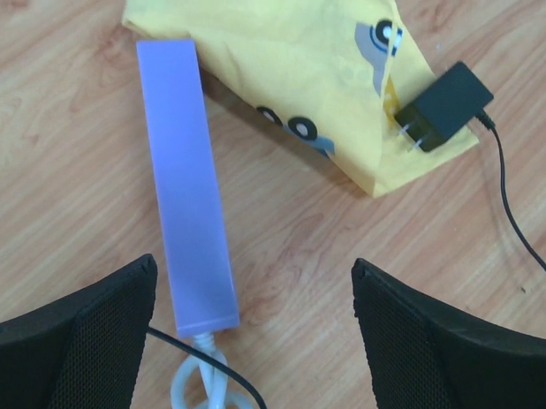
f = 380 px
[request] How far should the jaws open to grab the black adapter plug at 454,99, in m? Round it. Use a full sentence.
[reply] The width of the black adapter plug at 454,99 is 0.03 metres.
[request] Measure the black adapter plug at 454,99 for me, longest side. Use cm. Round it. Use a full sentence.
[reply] The span of the black adapter plug at 454,99 along its longest direction is 5 centimetres.
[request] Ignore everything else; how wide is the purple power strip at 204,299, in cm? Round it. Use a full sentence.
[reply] To grasp the purple power strip at 204,299, the gripper must open about 3 centimetres.
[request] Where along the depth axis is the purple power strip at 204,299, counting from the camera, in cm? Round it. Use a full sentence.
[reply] In camera coordinates, the purple power strip at 204,299 has a depth of 18 centimetres.
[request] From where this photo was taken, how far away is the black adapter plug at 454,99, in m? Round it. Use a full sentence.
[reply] In this image, the depth of the black adapter plug at 454,99 is roughly 0.24 metres.
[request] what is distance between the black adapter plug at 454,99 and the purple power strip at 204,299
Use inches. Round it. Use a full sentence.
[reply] The purple power strip at 204,299 lies at a distance from the black adapter plug at 454,99 of about 8 inches.
